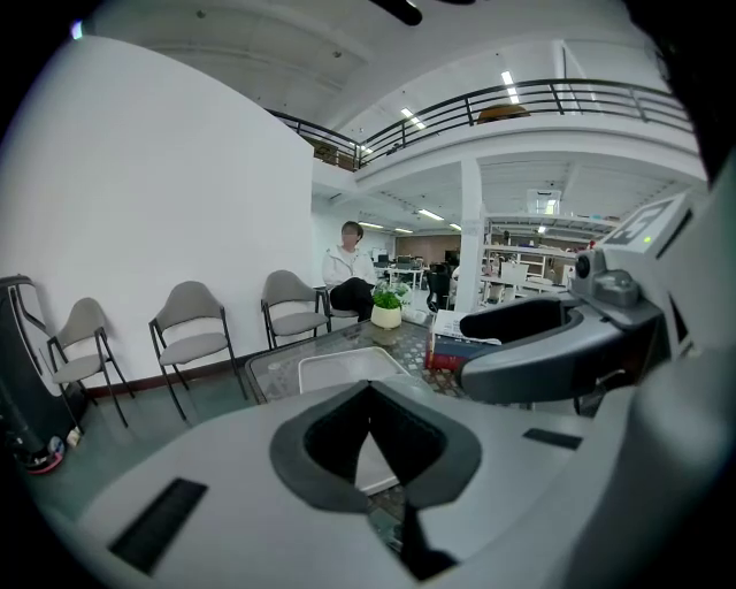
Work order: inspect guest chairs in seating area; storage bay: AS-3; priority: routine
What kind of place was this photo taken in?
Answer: A large indoor workspace
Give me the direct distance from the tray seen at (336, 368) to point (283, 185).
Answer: Approximately 1.60 meters
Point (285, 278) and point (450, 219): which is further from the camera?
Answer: Point (450, 219)
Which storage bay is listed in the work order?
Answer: Bay AS-3
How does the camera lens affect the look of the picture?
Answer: The wide fisheye lens bends straight lines and leaves the corners dark.
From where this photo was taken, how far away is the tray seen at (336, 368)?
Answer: Approximately 0.39 meters
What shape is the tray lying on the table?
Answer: The tray is roughly rectangular with rounded corners.
